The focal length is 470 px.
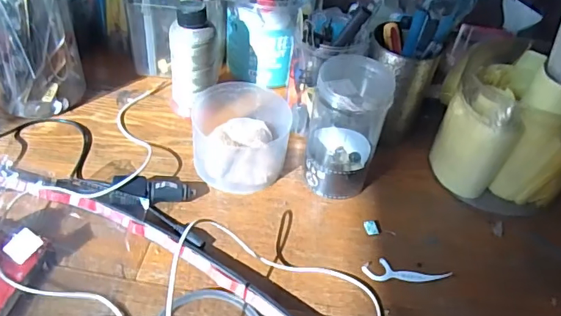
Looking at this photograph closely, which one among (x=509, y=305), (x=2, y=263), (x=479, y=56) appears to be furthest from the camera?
(x=479, y=56)

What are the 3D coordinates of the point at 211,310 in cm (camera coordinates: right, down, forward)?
(-5.4, 11.8, 37.0)

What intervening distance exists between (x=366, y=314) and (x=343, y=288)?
0.027 meters

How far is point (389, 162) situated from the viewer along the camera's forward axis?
1.672 ft

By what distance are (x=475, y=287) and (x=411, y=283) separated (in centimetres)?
5.3

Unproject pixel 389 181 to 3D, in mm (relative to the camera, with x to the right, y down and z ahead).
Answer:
(108, 23, 488)

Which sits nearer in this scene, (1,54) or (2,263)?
(2,263)

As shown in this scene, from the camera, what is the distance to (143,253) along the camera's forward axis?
39.7cm

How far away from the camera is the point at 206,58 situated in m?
0.487

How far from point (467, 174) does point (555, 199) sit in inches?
3.61

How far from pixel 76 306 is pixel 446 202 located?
0.346m

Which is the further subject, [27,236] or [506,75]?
[506,75]

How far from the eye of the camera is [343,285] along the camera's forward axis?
15.73 inches

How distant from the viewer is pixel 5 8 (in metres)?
0.433

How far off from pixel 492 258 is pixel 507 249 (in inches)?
0.77

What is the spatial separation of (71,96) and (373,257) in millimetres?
369

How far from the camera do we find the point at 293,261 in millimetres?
412

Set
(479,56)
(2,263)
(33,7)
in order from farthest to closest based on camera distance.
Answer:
(479,56) → (33,7) → (2,263)

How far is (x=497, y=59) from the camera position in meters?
0.520

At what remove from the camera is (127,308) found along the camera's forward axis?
361mm

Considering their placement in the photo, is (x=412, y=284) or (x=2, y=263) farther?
(x=412, y=284)

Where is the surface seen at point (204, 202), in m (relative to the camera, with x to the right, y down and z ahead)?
(-0.073, 0.042, 0.447)

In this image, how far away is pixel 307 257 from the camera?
41.7 cm
